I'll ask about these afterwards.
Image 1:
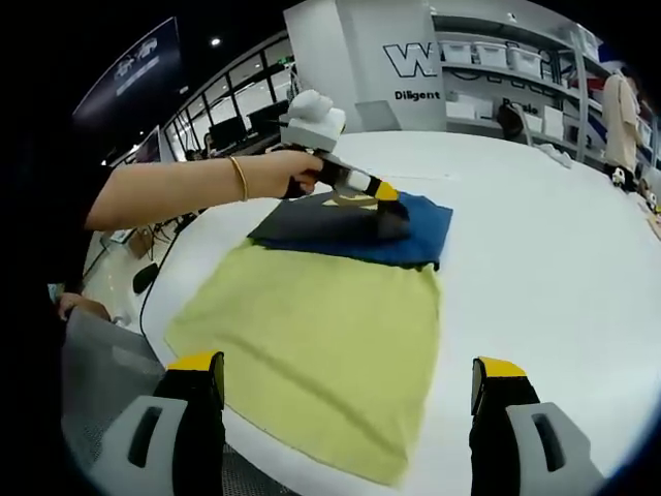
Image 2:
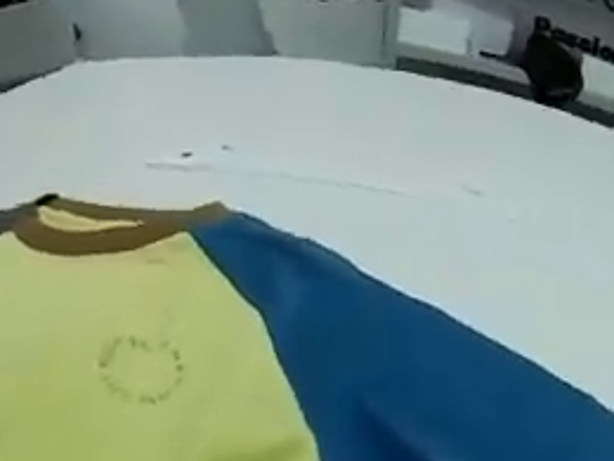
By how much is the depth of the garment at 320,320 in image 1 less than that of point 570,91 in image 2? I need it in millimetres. 1521 mm
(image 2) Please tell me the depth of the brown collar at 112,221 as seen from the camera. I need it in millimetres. 284 mm
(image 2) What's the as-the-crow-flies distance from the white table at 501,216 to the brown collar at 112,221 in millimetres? 269 mm
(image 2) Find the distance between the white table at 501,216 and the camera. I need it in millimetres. 354 mm
